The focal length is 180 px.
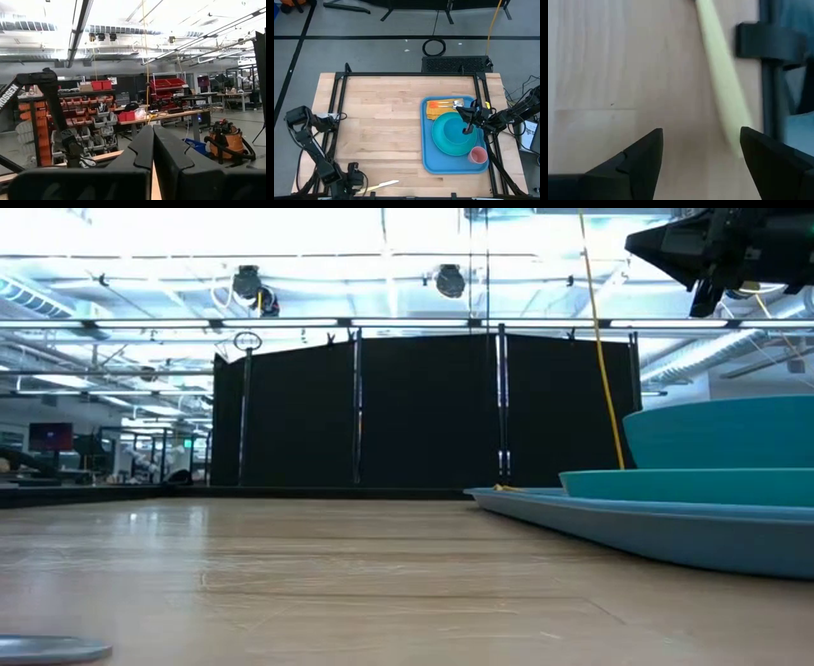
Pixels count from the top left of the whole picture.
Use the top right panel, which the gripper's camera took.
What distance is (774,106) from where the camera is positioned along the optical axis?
0.140 meters

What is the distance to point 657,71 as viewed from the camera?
12.5 cm

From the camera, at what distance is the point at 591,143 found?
11.5 centimetres

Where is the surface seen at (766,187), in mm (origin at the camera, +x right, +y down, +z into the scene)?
(38, 39, 79)

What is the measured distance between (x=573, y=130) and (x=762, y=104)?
13.6 cm

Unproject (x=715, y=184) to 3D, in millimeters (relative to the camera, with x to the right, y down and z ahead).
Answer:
(25, 61, 129)

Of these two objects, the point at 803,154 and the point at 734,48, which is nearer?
the point at 803,154

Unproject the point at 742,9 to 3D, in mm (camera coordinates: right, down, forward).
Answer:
(48, -71, 140)

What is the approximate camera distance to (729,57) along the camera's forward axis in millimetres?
134

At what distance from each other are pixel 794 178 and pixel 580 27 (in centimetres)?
14.0

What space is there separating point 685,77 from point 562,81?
7.9cm

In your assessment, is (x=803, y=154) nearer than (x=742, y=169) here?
Yes

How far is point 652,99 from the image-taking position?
0.124 meters

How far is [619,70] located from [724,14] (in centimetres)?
8.9

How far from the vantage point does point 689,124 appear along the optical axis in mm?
127

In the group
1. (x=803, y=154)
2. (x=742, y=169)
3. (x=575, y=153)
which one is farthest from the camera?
(x=742, y=169)

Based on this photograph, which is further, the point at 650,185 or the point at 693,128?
the point at 693,128

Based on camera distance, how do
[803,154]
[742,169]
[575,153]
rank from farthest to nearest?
1. [742,169]
2. [575,153]
3. [803,154]

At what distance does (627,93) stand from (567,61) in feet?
0.140

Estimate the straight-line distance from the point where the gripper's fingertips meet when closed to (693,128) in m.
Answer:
0.019

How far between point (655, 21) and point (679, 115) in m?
0.068

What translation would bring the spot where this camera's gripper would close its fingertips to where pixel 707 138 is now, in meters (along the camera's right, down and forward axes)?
(0.008, 0.007, 0.020)

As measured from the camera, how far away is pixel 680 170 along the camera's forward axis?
0.409 ft

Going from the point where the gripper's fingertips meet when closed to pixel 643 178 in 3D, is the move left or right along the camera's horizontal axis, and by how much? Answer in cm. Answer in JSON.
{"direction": "left", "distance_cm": 2.7}

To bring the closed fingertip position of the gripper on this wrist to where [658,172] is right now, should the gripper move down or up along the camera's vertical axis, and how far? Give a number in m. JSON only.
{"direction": "down", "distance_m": 0.018}

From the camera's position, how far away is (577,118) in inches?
4.50

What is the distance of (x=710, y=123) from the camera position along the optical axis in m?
0.130
